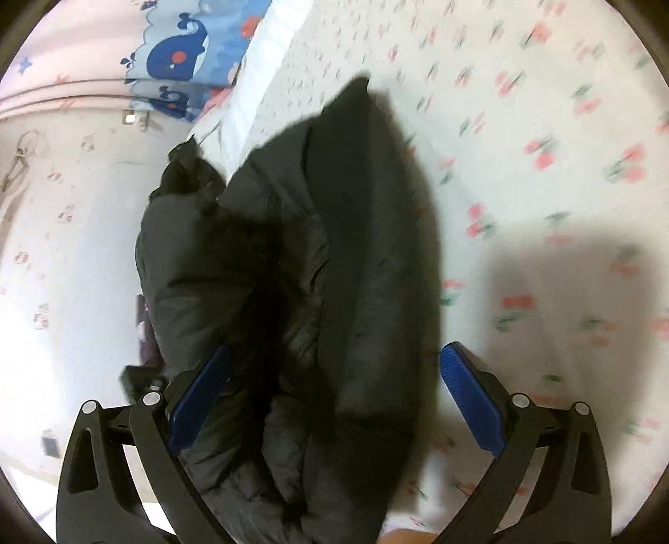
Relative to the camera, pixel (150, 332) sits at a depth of 573 millimetres.
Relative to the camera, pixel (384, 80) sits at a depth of 153 millimetres.
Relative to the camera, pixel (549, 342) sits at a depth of 71 millimetres.
